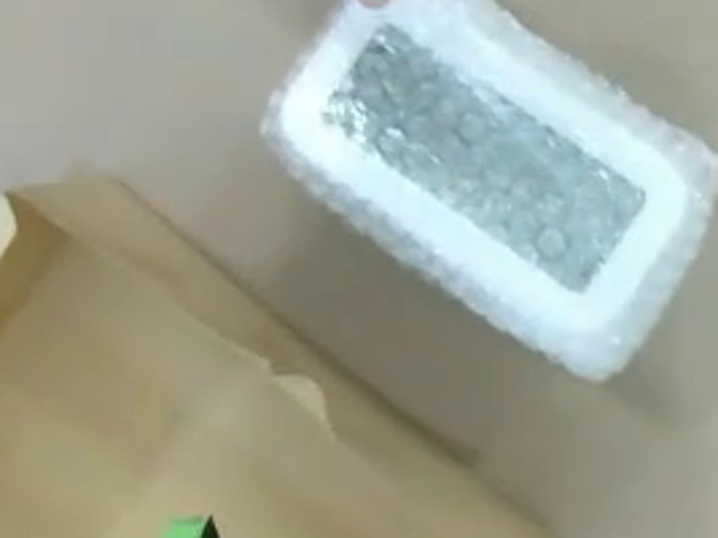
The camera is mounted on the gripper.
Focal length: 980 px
depth at point column 525, row 119: 31 cm.
point column 689, row 372 camera range: 38 cm.
point column 509, row 404 observed depth: 39 cm.
point column 407, row 431 depth: 39 cm.
point column 407, row 431 → point column 525, row 119 length: 14 cm.
sensor-to-point column 638, row 39 distance: 36 cm.
